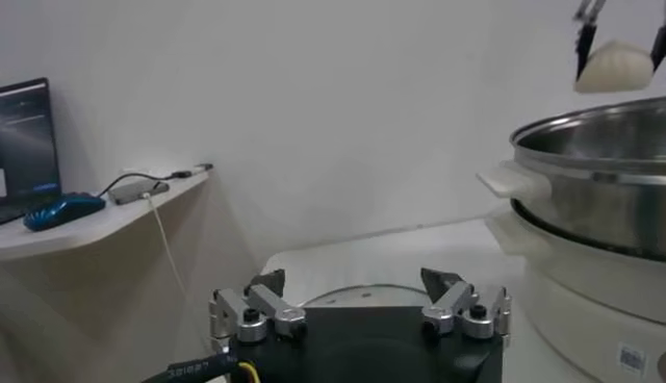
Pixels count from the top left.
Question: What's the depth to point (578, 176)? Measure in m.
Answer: 0.269

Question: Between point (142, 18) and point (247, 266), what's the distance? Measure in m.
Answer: 0.559

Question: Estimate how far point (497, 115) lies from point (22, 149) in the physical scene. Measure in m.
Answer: 0.971

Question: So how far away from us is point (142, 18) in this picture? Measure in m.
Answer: 0.665

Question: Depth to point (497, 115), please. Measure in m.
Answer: 0.657

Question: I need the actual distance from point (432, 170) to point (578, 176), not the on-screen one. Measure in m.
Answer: 0.433

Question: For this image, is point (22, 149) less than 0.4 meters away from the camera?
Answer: no

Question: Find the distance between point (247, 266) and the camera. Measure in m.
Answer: 0.804

